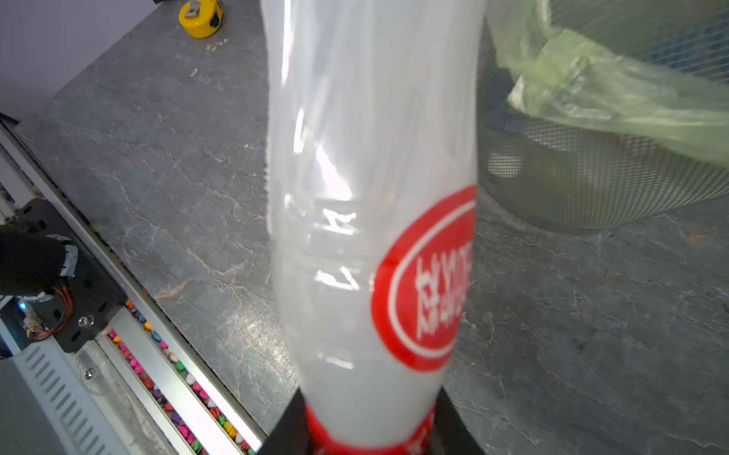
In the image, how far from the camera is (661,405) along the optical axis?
224 mm

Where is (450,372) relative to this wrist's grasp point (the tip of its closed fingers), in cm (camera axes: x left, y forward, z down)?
(-7.9, 14.9, 8.6)

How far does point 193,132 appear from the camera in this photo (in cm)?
35.4

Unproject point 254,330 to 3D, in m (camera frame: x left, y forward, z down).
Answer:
(0.120, 0.269, 0.110)

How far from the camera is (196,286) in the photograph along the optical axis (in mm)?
289

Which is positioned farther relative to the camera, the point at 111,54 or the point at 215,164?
the point at 111,54

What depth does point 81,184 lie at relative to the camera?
13.55 inches

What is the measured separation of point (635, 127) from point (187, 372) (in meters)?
0.395

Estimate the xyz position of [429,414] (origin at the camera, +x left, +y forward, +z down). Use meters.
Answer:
(-0.015, 0.064, 0.046)

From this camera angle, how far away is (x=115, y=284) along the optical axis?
295 mm

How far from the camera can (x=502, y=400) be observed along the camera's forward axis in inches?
9.21

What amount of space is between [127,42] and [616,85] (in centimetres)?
63.3

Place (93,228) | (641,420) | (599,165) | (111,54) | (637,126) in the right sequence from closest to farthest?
(637,126) → (599,165) → (641,420) → (93,228) → (111,54)

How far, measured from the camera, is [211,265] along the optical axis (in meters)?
0.295

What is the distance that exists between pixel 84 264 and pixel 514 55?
1.486 feet

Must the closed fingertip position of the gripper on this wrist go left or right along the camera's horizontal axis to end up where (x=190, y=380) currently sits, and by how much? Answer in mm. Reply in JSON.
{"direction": "left", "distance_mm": 183}

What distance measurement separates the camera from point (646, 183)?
16.7cm

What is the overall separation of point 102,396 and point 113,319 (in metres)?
0.071

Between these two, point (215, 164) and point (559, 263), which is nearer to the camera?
point (559, 263)

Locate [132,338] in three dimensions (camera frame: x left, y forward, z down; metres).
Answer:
(0.259, 0.279, 0.122)

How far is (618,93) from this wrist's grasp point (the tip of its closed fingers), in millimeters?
153

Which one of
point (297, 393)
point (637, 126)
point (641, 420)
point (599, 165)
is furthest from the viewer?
point (641, 420)

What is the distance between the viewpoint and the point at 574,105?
12.5 centimetres

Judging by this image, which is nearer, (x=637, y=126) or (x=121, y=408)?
(x=637, y=126)

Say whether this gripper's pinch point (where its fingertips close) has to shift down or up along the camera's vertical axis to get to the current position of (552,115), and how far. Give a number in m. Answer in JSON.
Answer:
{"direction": "up", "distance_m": 0.101}

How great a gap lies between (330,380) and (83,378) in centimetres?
38.1

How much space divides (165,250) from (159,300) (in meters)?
0.054
